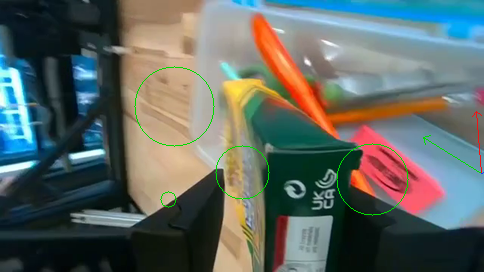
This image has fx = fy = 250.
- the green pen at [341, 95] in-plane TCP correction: Right 2 inches, up 1 inch
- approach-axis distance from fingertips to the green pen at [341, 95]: 2 inches
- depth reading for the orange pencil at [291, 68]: 6 inches
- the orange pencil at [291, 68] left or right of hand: Right
